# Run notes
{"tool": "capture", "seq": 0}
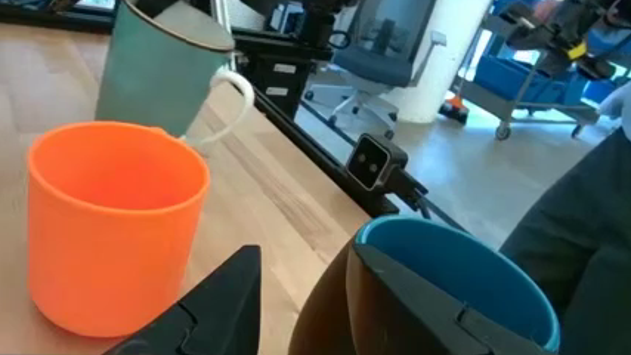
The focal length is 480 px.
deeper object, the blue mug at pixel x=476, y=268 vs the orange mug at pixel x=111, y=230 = The blue mug
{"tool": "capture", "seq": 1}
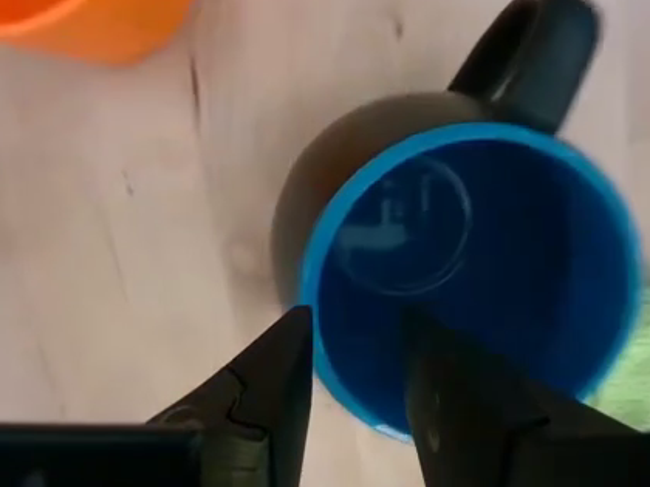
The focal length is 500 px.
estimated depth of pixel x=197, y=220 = 22 centimetres
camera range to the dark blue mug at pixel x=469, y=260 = 20 centimetres
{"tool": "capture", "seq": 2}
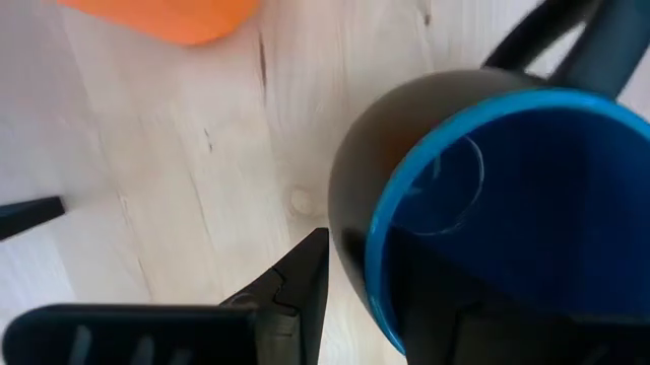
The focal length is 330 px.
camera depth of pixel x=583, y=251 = 11 centimetres
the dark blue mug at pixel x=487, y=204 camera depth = 16 centimetres
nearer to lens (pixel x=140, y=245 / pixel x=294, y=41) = Pixel x=294, y=41
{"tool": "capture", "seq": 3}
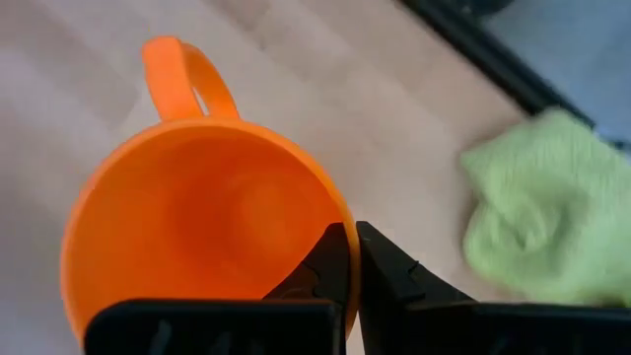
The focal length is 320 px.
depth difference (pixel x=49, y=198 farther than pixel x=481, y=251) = 4 centimetres
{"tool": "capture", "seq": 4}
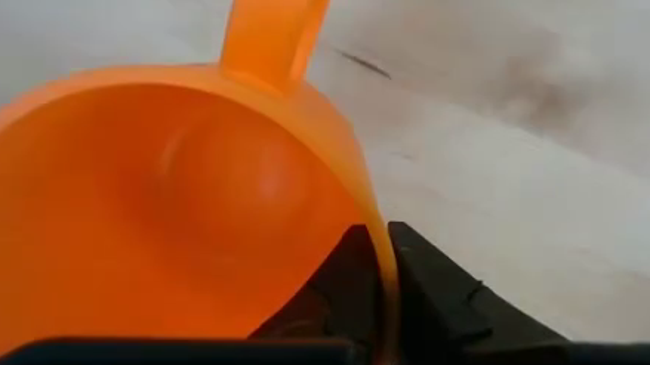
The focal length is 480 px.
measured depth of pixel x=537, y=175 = 24 centimetres
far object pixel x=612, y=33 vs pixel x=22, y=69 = Pixel x=22, y=69
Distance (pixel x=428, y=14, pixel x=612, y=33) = 8 centimetres
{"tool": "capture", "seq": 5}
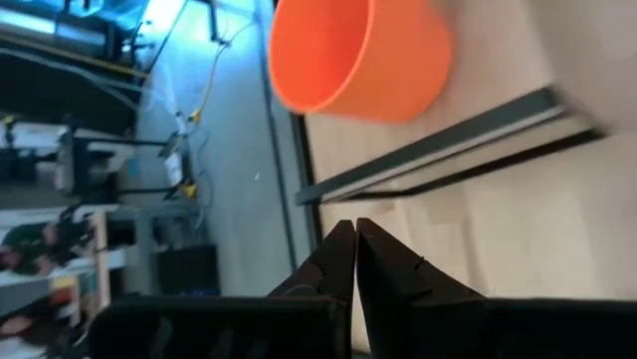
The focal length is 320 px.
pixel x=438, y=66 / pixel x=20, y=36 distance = 471 centimetres
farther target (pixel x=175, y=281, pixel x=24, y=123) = Pixel x=24, y=123
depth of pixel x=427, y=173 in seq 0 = 287 centimetres
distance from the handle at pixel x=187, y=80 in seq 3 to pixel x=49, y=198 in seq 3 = 29 centimetres
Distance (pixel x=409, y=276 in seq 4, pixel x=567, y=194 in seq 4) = 19 centimetres
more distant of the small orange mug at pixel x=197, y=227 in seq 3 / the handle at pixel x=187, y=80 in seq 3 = The small orange mug
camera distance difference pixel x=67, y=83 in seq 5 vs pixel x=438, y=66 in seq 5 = 330 centimetres
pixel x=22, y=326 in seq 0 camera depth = 23 centimetres
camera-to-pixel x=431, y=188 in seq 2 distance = 18 centimetres
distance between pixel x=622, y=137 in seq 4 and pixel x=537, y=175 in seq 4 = 4 centimetres
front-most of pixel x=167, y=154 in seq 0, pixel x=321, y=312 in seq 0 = Pixel x=321, y=312 in seq 0
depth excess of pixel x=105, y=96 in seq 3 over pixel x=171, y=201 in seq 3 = 16 centimetres
